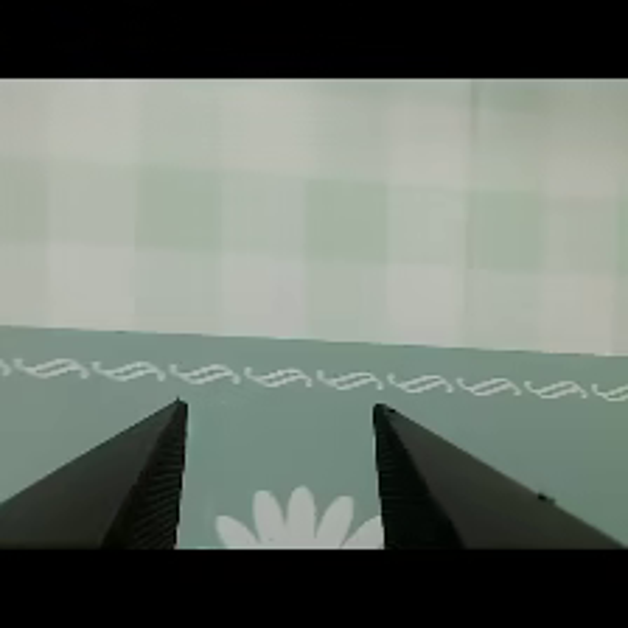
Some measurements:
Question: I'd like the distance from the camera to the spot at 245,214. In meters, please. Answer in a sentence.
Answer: The depth of the spot at 245,214 is 0.320 m.

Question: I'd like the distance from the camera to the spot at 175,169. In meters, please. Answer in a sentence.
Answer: The depth of the spot at 175,169 is 0.315 m.

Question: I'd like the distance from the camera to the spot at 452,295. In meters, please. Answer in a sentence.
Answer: The depth of the spot at 452,295 is 0.332 m.

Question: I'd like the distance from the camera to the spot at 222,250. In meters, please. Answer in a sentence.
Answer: The depth of the spot at 222,250 is 0.319 m.

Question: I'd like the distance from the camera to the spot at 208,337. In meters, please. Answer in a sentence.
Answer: The depth of the spot at 208,337 is 0.321 m.

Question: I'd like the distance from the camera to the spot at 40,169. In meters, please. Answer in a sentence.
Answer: The depth of the spot at 40,169 is 0.309 m.

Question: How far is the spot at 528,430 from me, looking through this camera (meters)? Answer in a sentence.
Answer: The spot at 528,430 appears at a camera distance of 0.339 m.

